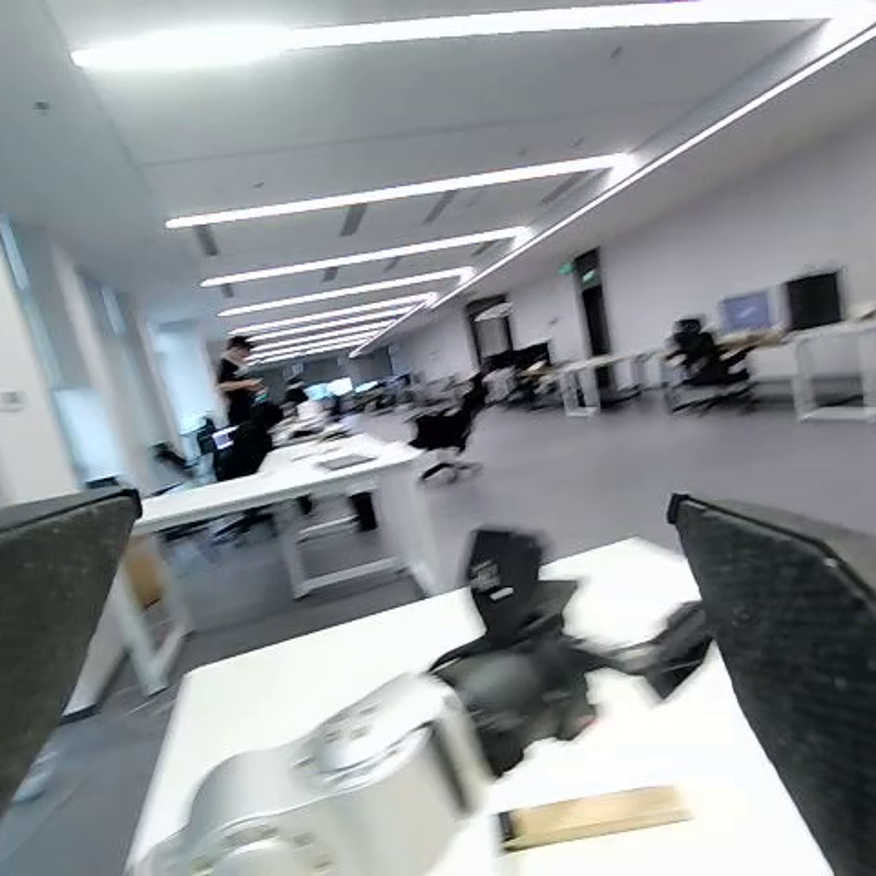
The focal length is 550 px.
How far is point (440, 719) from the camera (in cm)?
24.3
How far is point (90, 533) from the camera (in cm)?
8.5
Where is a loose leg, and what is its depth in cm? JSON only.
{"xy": [595, 816], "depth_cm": 41.0}
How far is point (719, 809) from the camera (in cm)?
39.5
